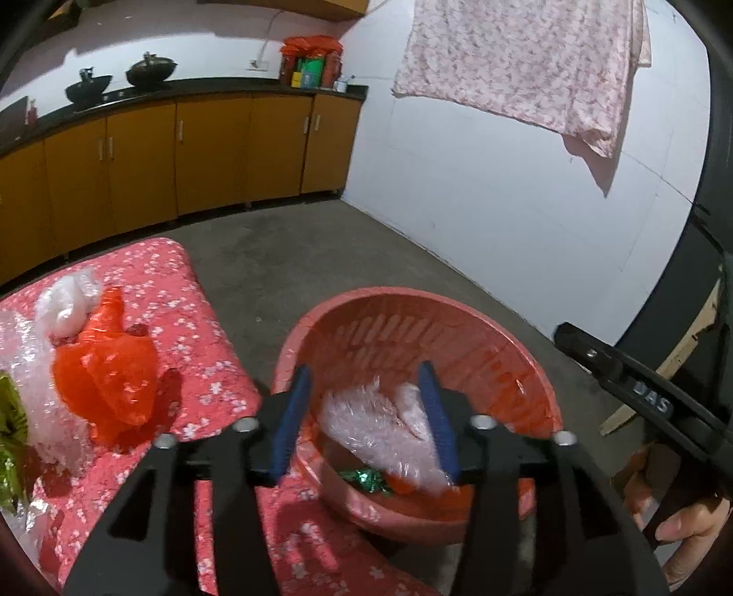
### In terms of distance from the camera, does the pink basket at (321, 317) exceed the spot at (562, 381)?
No

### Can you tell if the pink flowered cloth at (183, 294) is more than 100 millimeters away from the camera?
Yes

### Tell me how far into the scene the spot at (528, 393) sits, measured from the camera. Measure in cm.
About 27.2 centimeters

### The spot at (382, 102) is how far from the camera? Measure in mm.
About 1437 millimeters

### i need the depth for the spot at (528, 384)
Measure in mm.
About 277 millimeters

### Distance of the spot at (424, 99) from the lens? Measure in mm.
About 1235 millimeters

